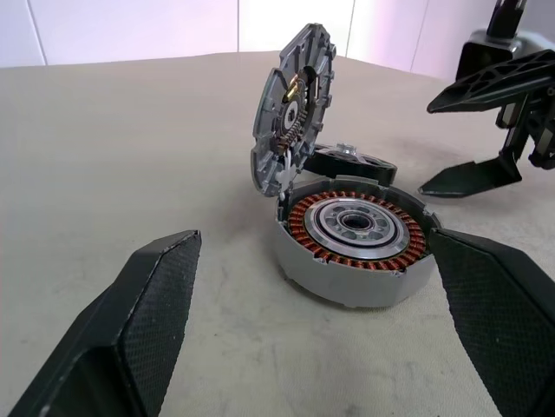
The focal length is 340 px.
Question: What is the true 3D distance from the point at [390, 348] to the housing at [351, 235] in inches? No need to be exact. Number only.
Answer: 2

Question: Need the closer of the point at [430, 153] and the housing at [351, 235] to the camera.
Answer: housing at [351, 235]

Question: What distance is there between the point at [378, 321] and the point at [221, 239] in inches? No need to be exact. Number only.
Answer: 4

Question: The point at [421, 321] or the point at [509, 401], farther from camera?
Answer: point at [421, 321]

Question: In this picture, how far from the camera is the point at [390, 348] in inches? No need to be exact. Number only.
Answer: 5

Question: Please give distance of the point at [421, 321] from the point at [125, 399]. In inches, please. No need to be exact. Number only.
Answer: 5

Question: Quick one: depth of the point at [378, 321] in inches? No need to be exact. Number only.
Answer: 6

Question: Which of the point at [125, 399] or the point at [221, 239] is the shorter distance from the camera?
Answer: point at [125, 399]

